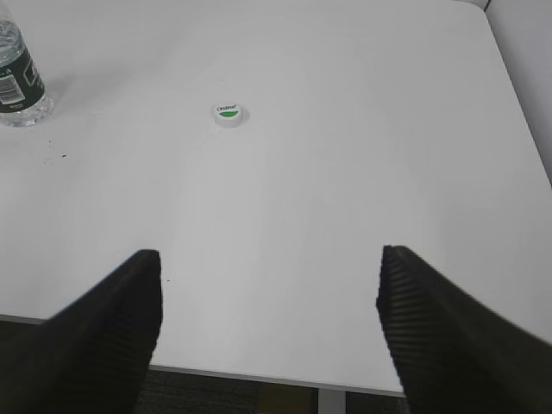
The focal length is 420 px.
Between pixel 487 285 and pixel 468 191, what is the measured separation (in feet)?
0.34

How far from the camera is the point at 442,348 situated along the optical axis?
3.29 inches

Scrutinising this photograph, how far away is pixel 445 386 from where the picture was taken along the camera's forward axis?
3.25 inches

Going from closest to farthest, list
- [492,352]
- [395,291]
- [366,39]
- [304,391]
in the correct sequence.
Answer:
[492,352] → [395,291] → [304,391] → [366,39]

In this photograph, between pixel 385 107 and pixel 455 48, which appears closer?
pixel 385 107

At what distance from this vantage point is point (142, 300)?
10.4cm

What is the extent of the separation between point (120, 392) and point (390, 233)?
1.114 ft

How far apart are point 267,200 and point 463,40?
15.42 inches

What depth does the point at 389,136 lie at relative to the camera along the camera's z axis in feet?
1.56

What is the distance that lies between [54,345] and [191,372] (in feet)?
0.90

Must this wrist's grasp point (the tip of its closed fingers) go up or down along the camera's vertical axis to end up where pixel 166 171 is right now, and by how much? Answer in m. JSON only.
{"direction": "up", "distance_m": 0.045}

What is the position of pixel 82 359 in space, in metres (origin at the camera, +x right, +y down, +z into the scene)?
(-0.034, 0.029, 0.073)

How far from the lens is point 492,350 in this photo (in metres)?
0.07

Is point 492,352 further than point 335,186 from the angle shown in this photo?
No

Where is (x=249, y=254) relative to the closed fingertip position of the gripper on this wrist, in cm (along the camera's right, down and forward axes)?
(-2.4, 3.1, 25.5)

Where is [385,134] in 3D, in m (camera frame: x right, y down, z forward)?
(0.120, -0.063, 0.476)

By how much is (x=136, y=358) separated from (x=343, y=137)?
39.6 cm

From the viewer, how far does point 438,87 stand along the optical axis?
1.743ft

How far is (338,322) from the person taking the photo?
347 mm

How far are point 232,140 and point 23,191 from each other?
20.4cm

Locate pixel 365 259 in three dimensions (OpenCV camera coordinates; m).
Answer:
(0.079, 0.061, 0.382)

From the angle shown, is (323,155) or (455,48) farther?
(455,48)

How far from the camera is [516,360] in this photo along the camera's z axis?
0.223 feet

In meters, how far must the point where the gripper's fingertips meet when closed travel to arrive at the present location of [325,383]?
0.23

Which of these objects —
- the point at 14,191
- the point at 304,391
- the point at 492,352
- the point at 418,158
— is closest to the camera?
the point at 492,352

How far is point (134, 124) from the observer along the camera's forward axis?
456 millimetres

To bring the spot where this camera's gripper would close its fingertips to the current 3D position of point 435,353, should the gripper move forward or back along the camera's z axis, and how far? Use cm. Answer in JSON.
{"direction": "back", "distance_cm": 3.5}
